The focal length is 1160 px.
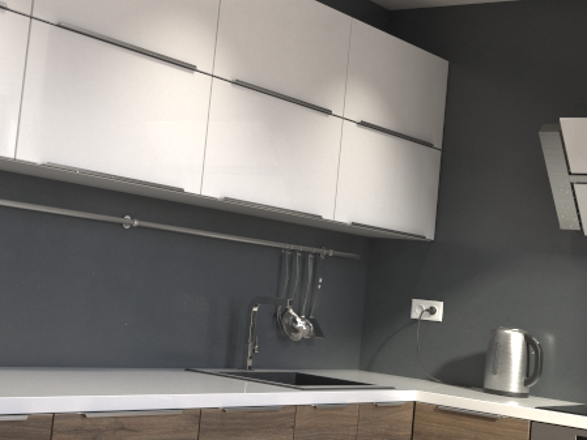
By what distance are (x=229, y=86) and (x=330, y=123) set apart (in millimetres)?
638

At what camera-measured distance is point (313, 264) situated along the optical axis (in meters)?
4.94

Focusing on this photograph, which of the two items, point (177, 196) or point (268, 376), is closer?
point (177, 196)

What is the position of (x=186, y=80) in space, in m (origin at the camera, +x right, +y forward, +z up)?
(-0.34, 3.69, 0.45)

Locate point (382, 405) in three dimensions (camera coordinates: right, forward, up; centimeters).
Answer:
(31, 422, -66)

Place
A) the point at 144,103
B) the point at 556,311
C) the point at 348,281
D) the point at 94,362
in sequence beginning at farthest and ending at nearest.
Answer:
1. the point at 348,281
2. the point at 556,311
3. the point at 94,362
4. the point at 144,103

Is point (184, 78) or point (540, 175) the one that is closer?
point (184, 78)

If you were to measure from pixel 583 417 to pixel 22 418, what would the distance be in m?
2.11

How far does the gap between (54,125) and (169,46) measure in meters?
0.56

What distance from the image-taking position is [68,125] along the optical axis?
10.7 ft

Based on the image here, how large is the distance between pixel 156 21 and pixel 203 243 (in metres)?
1.04

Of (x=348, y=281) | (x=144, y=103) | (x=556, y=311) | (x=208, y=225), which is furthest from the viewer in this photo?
(x=348, y=281)

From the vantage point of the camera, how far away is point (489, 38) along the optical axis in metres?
5.09

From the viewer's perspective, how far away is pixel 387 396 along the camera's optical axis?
4280mm

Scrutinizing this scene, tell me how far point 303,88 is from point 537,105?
47.1 inches

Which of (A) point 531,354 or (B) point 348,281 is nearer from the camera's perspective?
(A) point 531,354

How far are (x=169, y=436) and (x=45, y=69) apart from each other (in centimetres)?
109

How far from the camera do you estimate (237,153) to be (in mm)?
3930

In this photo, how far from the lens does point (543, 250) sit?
4.87 meters

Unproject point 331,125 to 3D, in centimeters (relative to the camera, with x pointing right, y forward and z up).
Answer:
(14, 441, 36)

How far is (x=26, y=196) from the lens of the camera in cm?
356

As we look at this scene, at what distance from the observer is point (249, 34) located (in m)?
3.95

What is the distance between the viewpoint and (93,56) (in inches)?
131
